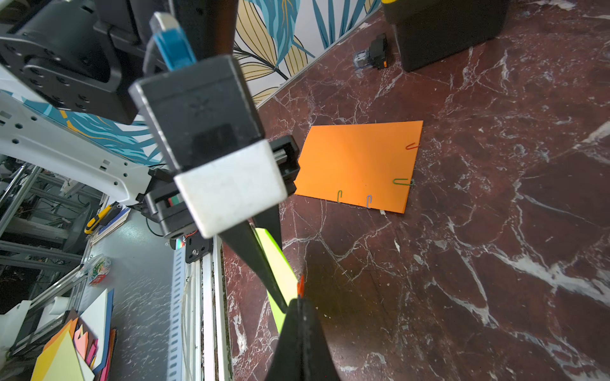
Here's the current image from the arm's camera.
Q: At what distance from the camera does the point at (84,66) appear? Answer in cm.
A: roughly 14.1 centimetres
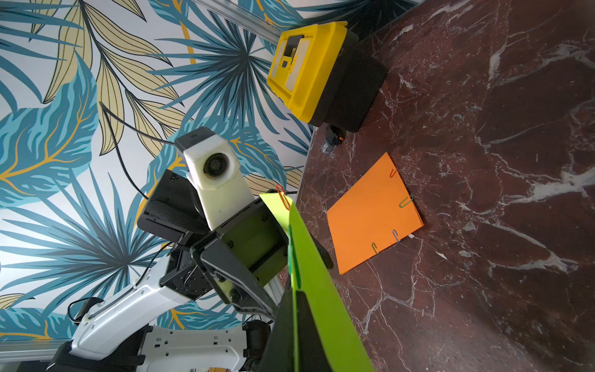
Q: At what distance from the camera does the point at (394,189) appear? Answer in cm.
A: roughly 37.2 centimetres
